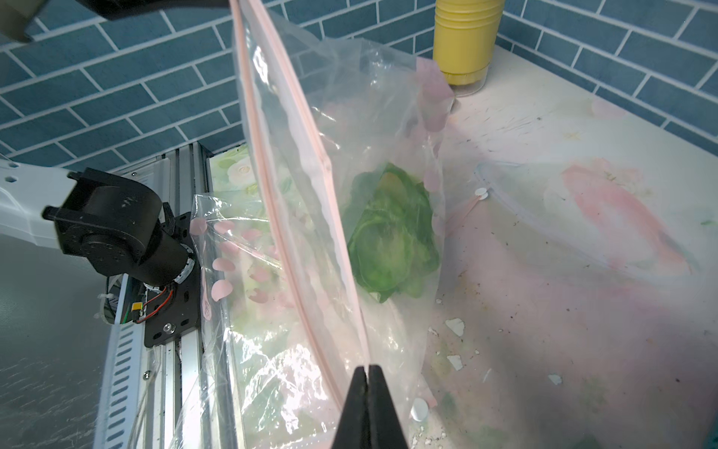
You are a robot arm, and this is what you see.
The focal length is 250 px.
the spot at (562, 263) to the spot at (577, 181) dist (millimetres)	144
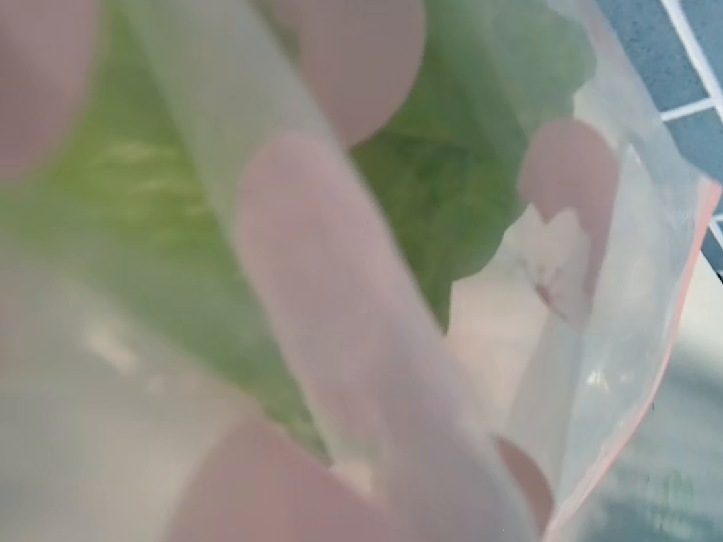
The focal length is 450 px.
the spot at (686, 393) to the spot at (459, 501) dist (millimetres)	212
